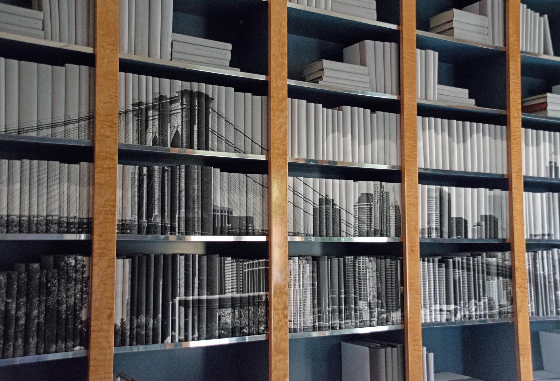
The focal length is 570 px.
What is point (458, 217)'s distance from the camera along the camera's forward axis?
276 centimetres

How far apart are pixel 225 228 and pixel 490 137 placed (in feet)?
4.97

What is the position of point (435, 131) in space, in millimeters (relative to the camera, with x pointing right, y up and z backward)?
(760, 288, -2762)

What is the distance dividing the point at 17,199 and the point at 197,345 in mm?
814

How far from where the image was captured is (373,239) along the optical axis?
2.51m

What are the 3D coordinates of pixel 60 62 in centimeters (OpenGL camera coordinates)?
(-83, 48, -214)

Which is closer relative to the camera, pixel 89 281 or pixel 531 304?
pixel 89 281

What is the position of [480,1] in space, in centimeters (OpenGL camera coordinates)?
(105, 99, -298)

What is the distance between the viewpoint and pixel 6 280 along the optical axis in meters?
1.82

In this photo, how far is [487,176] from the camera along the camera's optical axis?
287cm

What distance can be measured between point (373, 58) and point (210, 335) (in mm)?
1450

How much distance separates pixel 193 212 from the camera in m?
2.17

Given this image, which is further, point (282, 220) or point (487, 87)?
point (487, 87)

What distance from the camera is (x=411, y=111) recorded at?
8.67 feet

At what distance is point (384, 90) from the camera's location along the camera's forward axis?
2648 millimetres

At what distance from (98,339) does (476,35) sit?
7.49 feet

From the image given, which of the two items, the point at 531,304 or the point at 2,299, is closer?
the point at 2,299

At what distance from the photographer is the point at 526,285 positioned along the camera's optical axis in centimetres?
287

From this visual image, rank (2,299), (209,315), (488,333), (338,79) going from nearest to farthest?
(2,299), (209,315), (338,79), (488,333)

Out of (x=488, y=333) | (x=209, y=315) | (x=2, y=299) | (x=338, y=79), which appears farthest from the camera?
(x=488, y=333)

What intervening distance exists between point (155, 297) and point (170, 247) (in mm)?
385

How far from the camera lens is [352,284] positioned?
2.48 meters

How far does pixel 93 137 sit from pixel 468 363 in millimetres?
2340
